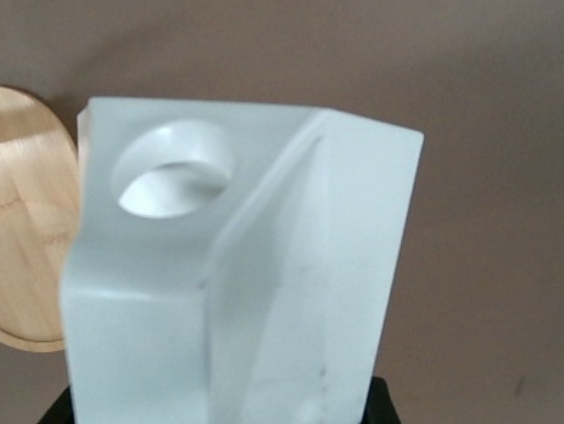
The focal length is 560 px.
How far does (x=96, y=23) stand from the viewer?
1.338ft

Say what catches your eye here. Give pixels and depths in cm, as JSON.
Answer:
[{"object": "cup", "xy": [229, 317], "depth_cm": 9.3}]

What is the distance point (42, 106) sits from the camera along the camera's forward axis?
40.9 centimetres

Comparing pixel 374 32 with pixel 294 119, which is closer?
pixel 294 119

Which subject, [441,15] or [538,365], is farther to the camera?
[538,365]

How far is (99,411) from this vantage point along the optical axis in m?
0.094

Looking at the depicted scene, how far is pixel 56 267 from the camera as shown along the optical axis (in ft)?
1.436

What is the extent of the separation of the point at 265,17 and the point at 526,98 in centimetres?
21.1

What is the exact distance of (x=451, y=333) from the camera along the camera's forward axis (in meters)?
0.476

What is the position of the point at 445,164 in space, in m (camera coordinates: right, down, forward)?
(0.130, -0.038, 0.445)

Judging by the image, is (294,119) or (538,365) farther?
(538,365)

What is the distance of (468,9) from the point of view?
42.1cm

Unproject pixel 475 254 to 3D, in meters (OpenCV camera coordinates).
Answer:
(0.159, 0.035, 0.462)

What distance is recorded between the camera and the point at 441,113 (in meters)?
0.436

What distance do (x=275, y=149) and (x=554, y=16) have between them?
409mm

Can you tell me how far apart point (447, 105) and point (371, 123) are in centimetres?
34.0

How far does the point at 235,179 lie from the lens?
0.316 ft

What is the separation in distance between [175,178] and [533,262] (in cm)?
43.1
